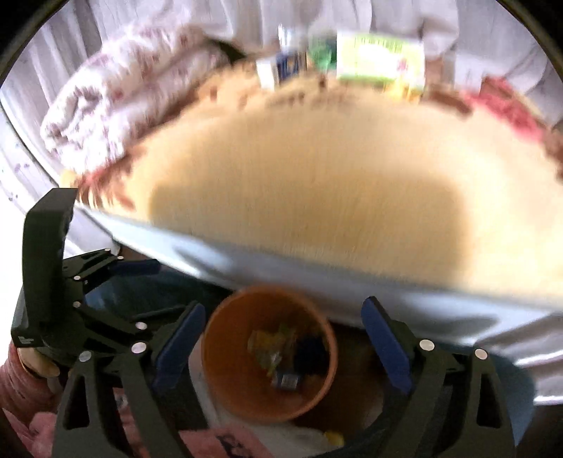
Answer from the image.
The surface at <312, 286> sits 34.3 cm from the camera.
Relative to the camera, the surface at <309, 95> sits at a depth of 26.9 cm.
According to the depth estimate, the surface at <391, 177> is 12.7 cm from the camera.
